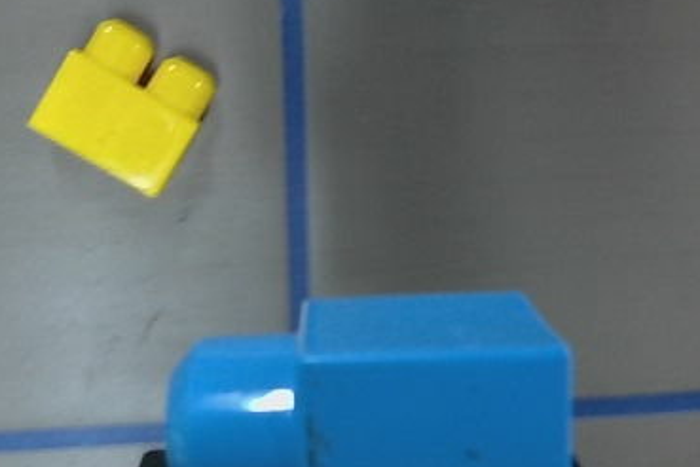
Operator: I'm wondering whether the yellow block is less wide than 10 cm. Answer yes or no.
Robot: Yes
